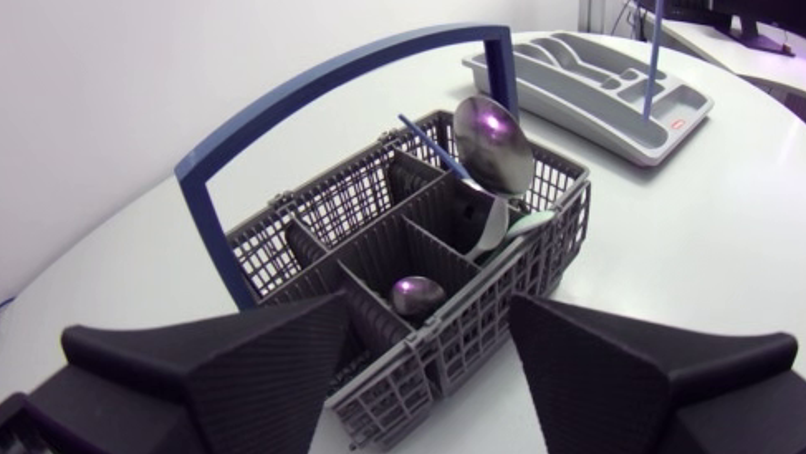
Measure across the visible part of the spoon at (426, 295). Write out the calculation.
Physical size ≈ 2.7 cm
Opposite edges: (391, 295), (446, 295)
Size in pixels = 446 − 391 = 55 px
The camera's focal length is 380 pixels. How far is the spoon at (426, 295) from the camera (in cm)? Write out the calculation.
Distance = focal length × physical size ÷ size in pixels = 380 × 2.7 ÷ 55 = 18.7 cm
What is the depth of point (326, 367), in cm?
9.5
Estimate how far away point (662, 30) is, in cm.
100.7
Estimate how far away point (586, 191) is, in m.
0.250
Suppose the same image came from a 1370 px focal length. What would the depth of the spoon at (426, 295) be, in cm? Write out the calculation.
Distance = focal length × physical size ÷ size in pixels = 1370 × 2.7 ÷ 55 = 67.3 cm
